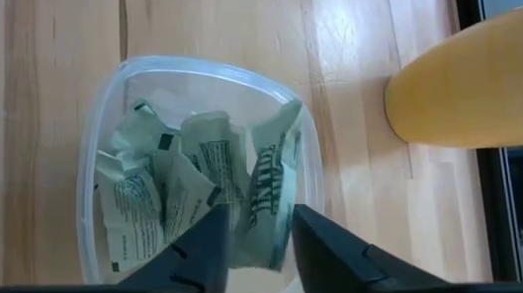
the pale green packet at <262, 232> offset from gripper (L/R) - 0.2 cm to the left
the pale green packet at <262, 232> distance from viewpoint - 10.8 cm
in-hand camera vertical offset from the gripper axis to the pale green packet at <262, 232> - 0.3 cm down
